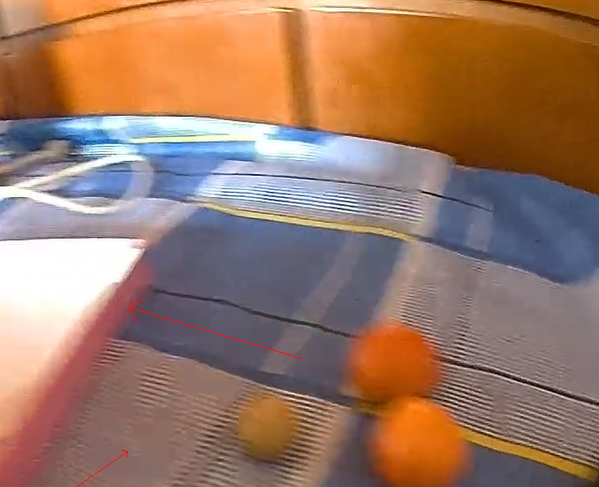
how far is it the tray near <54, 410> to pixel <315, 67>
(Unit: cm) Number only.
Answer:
39.8
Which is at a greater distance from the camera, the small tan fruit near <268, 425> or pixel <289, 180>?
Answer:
pixel <289, 180>
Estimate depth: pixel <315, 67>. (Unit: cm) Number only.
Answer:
50.3
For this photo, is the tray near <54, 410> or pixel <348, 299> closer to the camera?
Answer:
tray near <54, 410>
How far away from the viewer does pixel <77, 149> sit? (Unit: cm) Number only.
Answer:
60.6
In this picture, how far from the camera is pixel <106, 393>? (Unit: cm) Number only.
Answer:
24.1
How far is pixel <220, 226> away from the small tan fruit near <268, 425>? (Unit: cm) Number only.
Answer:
21.1
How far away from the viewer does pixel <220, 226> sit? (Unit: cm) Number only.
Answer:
39.2
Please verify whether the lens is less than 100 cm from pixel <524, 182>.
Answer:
Yes
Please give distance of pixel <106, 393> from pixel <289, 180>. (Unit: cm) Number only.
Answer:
24.0
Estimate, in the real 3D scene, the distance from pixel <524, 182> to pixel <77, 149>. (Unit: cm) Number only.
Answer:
47.7
